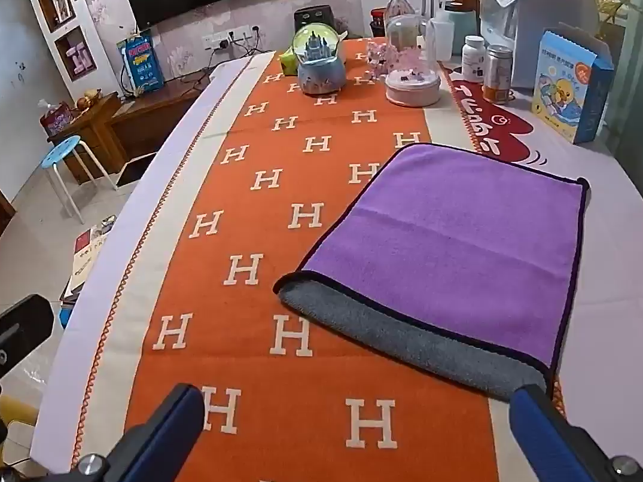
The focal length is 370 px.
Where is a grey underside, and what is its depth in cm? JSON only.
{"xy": [493, 374], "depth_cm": 30.7}
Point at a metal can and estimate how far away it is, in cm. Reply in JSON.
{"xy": [496, 88], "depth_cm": 59.8}
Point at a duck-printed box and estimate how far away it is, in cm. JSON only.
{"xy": [576, 69], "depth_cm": 43.9}
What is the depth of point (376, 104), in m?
0.649
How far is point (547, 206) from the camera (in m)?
0.438
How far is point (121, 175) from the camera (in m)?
2.093
